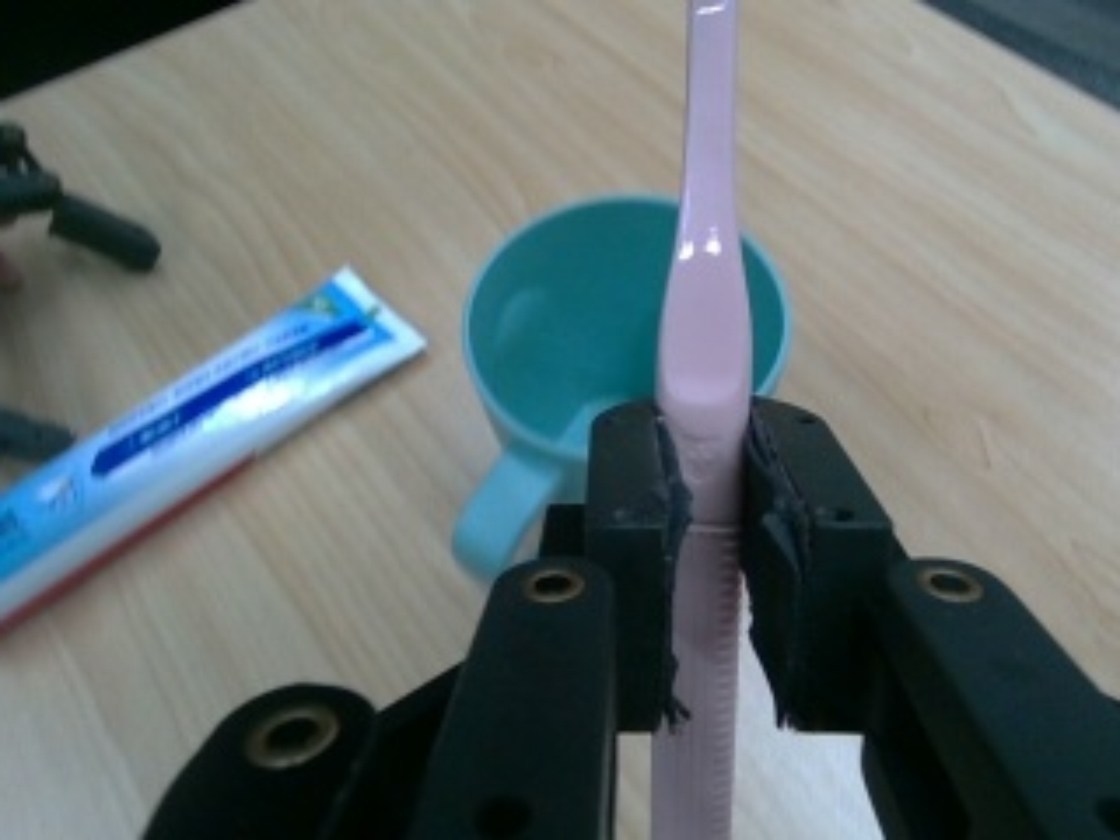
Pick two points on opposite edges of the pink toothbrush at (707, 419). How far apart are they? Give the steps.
True size ~ 1.0 cm
Opposite edges: (659, 419), (746, 420)
Size in the image = sqrt((746 - 659)**2 + (420 - 419)**2) = 87 px
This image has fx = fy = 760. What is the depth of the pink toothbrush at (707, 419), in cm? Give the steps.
Depth = focal length * true size / size in the image = 760 * 1.0 / 87 = 8.7 cm
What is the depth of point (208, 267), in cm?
34.8
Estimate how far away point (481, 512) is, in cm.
18.4
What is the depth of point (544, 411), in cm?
27.5
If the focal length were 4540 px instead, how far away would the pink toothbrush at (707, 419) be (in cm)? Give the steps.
Depth = focal length * true size / size in the image = 4540 * 1.0 / 87 = 52.2 cm
